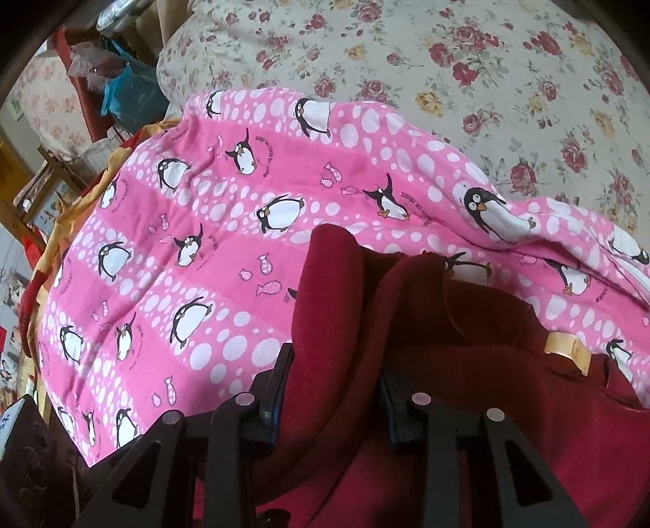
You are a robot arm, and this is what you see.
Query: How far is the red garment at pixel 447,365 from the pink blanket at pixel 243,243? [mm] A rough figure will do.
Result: About 217mm.
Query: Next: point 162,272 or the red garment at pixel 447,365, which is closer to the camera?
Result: The red garment at pixel 447,365.
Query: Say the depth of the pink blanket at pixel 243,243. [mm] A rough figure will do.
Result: About 248mm.
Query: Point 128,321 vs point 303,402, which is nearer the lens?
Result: Point 303,402.
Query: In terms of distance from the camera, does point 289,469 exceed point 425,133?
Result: No.
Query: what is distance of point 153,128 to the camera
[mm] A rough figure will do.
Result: About 310mm.
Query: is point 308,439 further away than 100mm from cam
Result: No.
